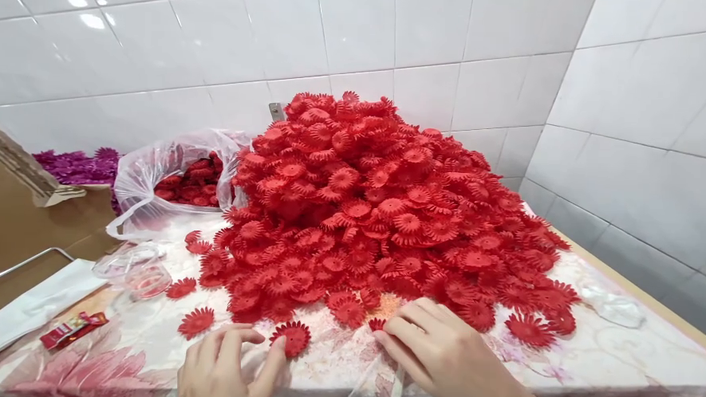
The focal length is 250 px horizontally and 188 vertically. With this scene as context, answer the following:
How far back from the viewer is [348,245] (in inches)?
13.77

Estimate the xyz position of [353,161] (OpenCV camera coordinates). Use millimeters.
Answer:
(0, -78, 403)

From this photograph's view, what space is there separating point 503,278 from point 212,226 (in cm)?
51.2

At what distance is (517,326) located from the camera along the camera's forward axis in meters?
0.266

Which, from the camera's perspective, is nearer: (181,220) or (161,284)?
(161,284)

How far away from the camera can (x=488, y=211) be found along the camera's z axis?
378mm

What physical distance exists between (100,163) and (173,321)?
0.559 m

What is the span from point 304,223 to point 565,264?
1.247 feet

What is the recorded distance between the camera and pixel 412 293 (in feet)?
1.026

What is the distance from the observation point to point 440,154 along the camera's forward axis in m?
0.488

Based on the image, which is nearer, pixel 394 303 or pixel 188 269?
pixel 394 303

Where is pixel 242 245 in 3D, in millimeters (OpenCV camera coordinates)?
(-177, 98, 396)

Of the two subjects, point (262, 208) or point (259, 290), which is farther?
point (262, 208)

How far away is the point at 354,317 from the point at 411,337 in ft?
0.333

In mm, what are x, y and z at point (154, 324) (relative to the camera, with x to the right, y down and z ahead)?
(-239, 202, 295)

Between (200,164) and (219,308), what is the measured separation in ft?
1.410

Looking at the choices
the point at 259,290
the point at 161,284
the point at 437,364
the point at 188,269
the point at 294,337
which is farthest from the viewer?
the point at 188,269

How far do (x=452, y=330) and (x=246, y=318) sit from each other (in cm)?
22.6

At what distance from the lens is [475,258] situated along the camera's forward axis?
310 mm

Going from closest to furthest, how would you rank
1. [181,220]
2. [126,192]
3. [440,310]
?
[440,310], [126,192], [181,220]

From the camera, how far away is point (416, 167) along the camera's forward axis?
1.258 feet

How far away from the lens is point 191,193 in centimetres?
55.9

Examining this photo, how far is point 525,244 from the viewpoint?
36.4cm
